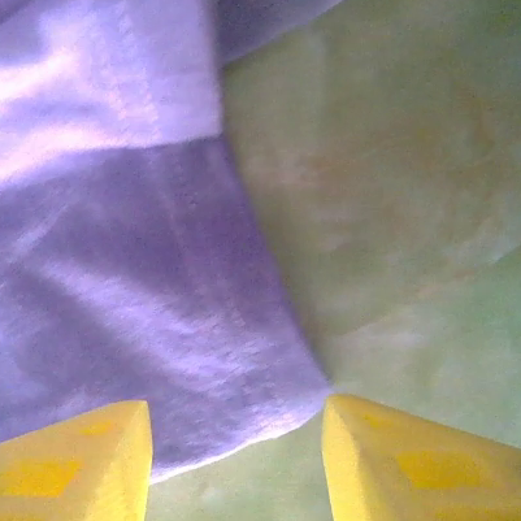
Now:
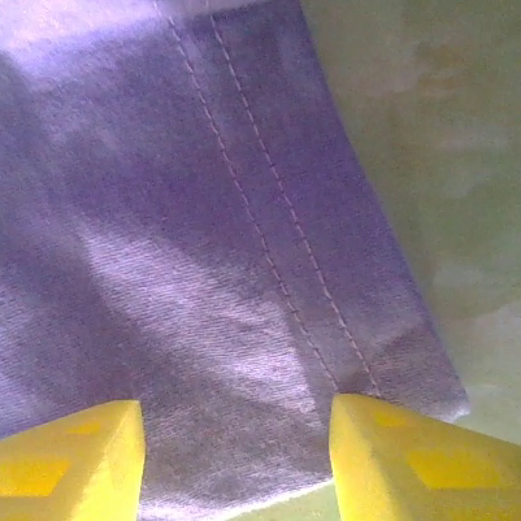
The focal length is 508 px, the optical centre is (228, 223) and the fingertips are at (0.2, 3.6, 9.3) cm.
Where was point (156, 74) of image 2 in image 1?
[129, 171]
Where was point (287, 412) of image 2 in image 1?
[212, 399]
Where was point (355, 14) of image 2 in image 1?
[257, 137]
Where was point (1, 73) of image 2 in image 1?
[30, 167]
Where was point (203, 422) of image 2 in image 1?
[155, 404]
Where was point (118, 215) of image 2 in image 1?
[102, 259]
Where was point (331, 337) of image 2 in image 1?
[239, 343]
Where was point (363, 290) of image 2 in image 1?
[260, 312]
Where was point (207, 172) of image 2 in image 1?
[160, 233]
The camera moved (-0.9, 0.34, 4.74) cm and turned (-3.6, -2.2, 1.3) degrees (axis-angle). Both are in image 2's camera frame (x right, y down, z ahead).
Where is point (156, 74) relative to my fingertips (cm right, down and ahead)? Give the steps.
Same point in image 1: (129, 171)
Lens distortion: small
Corrected for the turn = (129, 171) rotated by (3.6, 2.2, -1.3) degrees = (147, 141)
Shift in y = 141 - 74 = 67 px
Pixels from centre = 141 - 223 = -82 px
Depth = (focal length * move down - pixels from centre * move ahead) / shift = (508 * 0.34 - (-82) * 4.74) / 67 = (172.72 - (-388.68)) / 67 = 561.4 / 67 = 8.4 cm
Right of the camera = (x - centre x) * depth / focal length = (156 - 228) * 8.4 / 508 = -1.2 cm
Down from the camera = (y - centre y) * depth / focal length = (74 - 223) * 8.4 / 508 = -2.5 cm
Offset = (right, down, depth) - fingertips = (-1.2, -2.5, 8.4) - (0.2, 3.6, 9.3) = (-1.4, -6.1, -0.9) cm
Would the fingertips close on that exact spot? no
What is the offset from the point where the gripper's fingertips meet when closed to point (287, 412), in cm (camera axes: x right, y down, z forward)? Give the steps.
Same point in image 1: (212, 399)
Lens distortion: small
Corrected for the turn = (212, 399) rotated by (3.6, 2.2, -1.3) degrees = (235, 364)
Shift in x = 235 - 287 = -52 px
Pixels from centre = 235 - 228 = 7 px
Depth = (focal length * move right - pixels from centre * move ahead) / shift = (508 * (-0.9) - 7 * 4.74) / (-52) = (-457.2 - 33.18) / (-52) = -490.38 / (-52) = 9.4 cm
Right of the camera = (x - centre x) * depth / focal length = (287 - 228) * 9.4 / 508 = 1.1 cm
Down from the camera = (y - centre y) * depth / focal length = (412 - 223) * 9.4 / 508 = 3.5 cm
Offset = (right, down, depth) - fingertips = (1.1, 3.5, 9.4) - (0.2, 3.6, 9.3) = (0.9, -0.1, 0.1) cm
Would the fingertips close on that exact spot? yes
